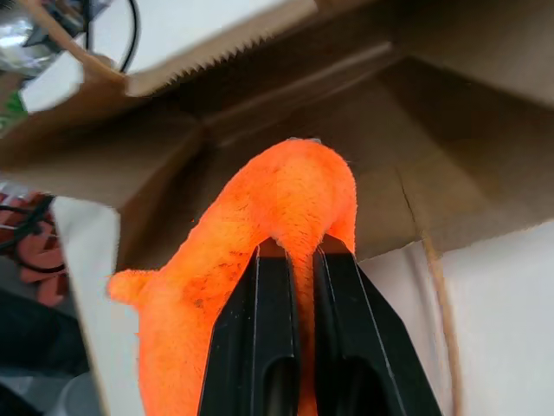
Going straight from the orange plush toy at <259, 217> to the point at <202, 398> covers 53 mm.
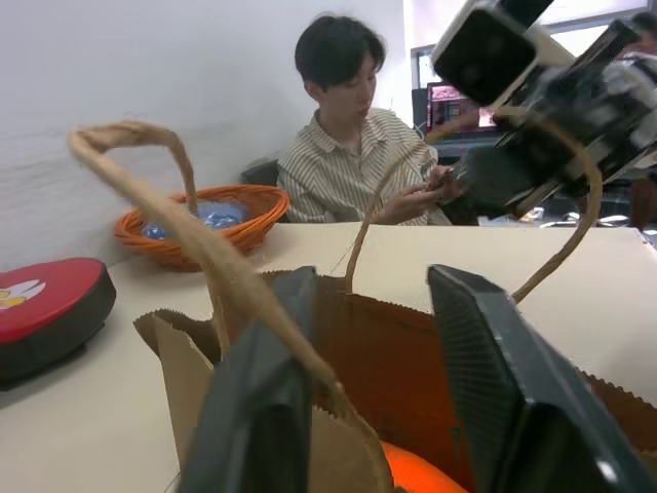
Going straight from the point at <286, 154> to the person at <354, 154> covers 172 mm.
